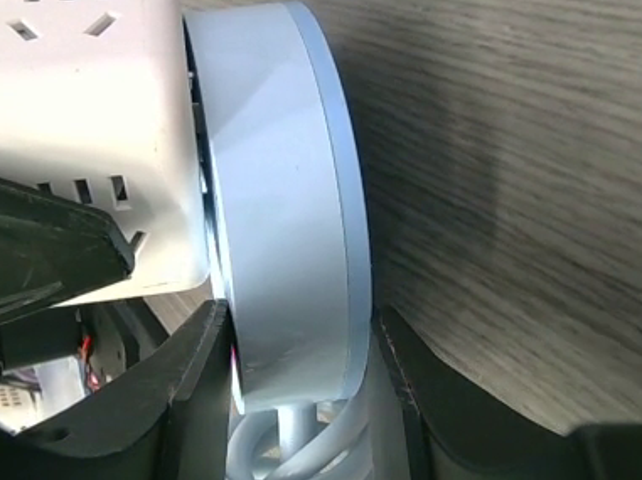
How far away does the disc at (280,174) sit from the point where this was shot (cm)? 12.6
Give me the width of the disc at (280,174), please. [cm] 2.9
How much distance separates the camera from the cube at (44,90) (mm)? 107
